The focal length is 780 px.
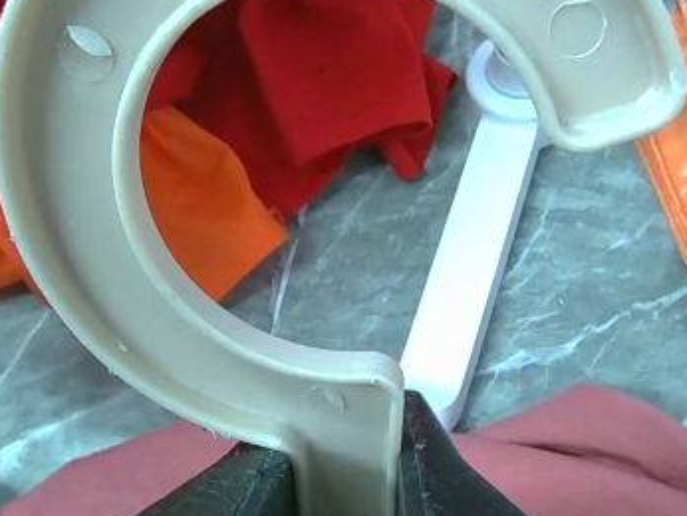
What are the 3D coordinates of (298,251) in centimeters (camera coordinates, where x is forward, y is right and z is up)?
(39.5, -2.2, 0.3)

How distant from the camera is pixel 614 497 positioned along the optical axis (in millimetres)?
270

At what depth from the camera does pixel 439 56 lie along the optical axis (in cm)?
42.6

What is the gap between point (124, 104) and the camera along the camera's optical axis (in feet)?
0.312

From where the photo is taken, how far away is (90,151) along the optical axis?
0.316 feet

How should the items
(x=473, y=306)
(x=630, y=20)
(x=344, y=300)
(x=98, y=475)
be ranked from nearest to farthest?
(x=630, y=20) → (x=98, y=475) → (x=473, y=306) → (x=344, y=300)

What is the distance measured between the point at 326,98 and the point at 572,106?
291 mm

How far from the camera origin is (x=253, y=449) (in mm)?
109

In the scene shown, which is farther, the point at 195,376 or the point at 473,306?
the point at 473,306

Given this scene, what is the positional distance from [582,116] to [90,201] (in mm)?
63

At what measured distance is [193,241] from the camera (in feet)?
1.227

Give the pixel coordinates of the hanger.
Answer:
[56,141]

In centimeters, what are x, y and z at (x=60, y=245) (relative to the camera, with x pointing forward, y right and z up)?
(10.0, -3.5, 0.1)

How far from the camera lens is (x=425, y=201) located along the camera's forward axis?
0.394 metres

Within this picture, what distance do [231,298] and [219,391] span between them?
0.283 metres

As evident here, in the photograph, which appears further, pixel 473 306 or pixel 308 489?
pixel 473 306

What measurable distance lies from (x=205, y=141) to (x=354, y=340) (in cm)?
11.9

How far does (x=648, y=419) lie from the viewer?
0.269m
